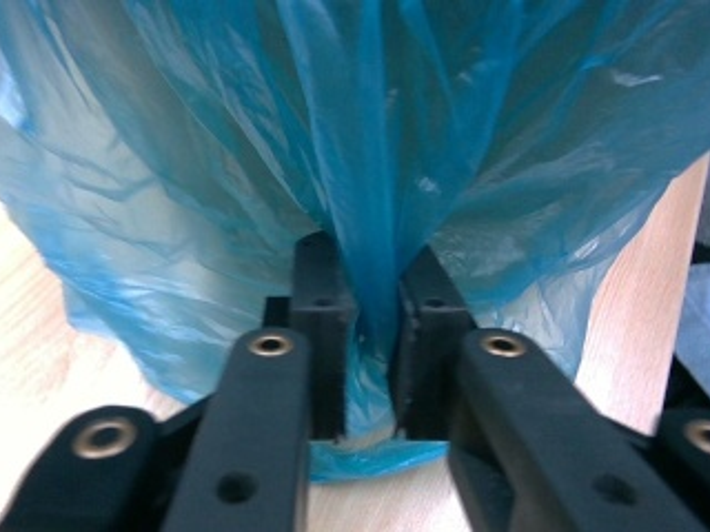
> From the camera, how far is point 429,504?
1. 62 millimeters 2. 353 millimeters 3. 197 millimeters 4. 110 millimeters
3
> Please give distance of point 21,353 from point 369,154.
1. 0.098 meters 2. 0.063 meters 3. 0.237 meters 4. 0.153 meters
3
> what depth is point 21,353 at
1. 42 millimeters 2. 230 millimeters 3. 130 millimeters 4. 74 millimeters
2
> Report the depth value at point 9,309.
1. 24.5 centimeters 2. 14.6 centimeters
1
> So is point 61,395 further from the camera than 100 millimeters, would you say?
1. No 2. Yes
2
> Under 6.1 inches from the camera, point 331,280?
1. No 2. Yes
2
